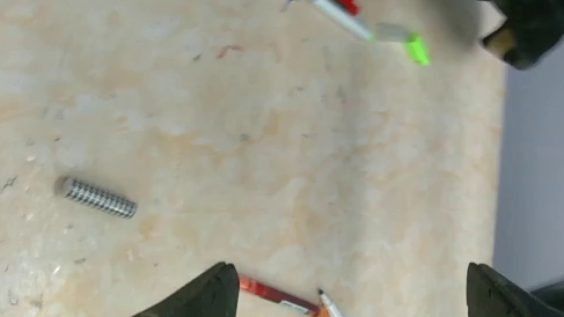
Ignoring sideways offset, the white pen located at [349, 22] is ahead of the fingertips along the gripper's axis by 0.28 meters.
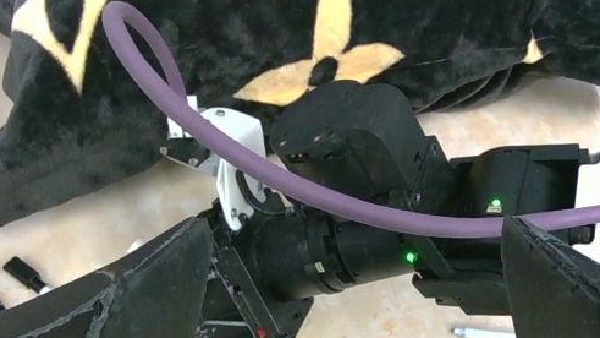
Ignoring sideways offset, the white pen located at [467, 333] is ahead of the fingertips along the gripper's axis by 0.11 meters.
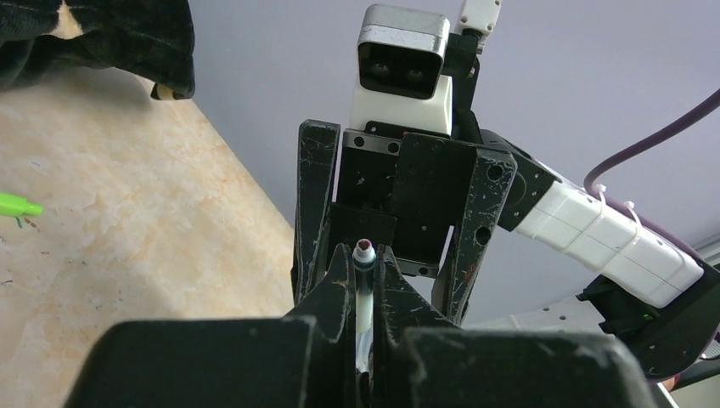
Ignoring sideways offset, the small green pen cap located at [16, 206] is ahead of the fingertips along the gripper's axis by 0.10 meters.
